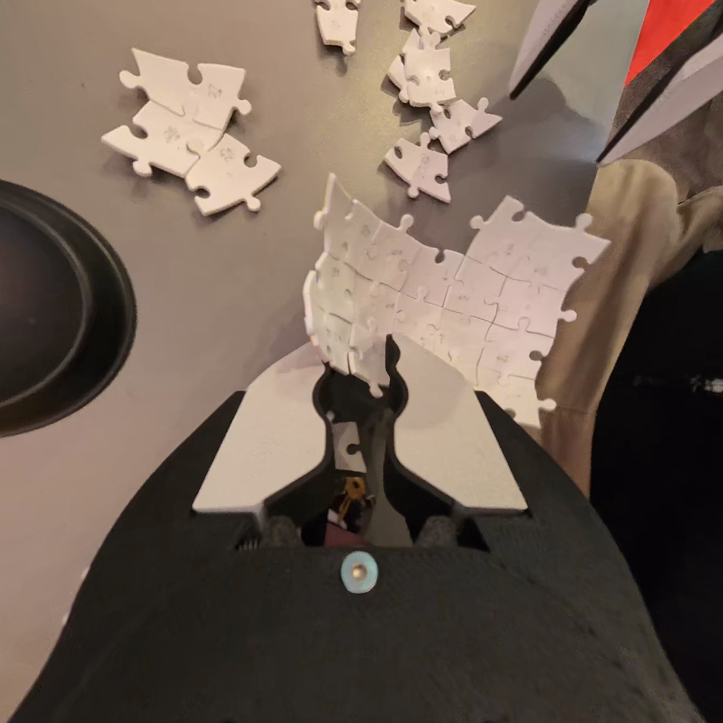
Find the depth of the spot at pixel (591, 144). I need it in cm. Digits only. 20.0
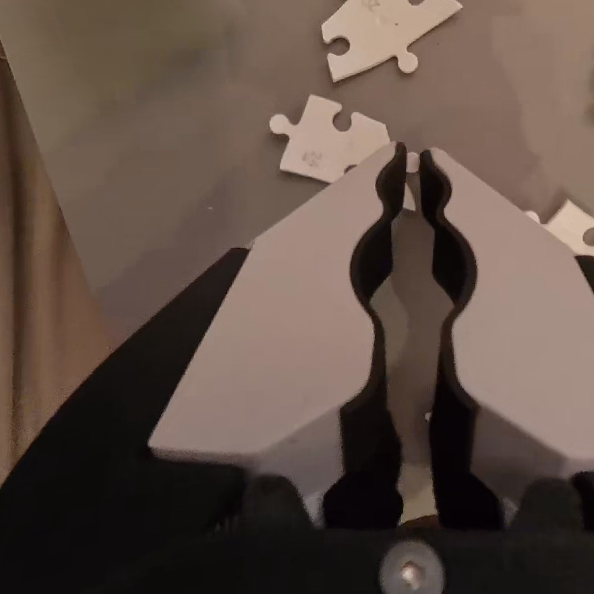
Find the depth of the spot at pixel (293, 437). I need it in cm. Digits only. 7.1
